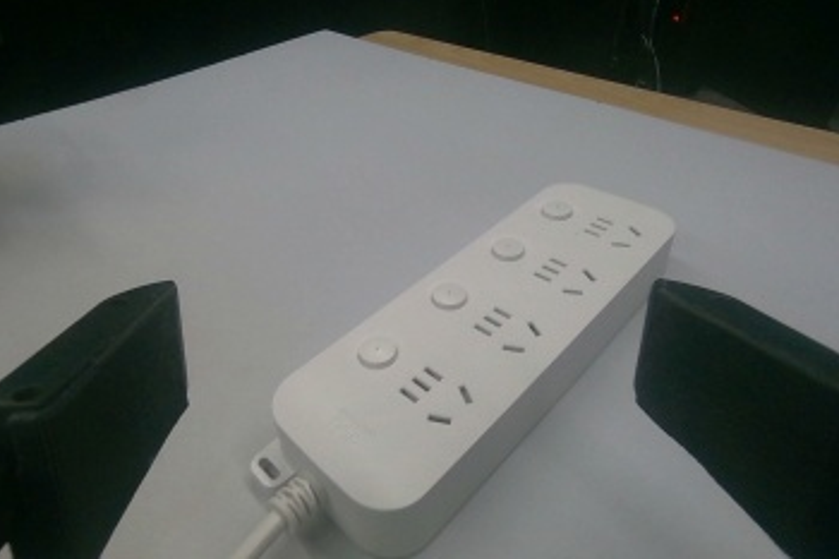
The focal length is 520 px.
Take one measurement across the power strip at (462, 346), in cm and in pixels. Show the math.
True size ≈ 7.1 cm
Edges: (403, 293), (540, 417)
Size in pixels = sqrt((540 - 403)^2 + (417 - 293)^2) = 185 px
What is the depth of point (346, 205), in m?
0.339
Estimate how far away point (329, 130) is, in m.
0.433
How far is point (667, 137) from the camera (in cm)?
37.1
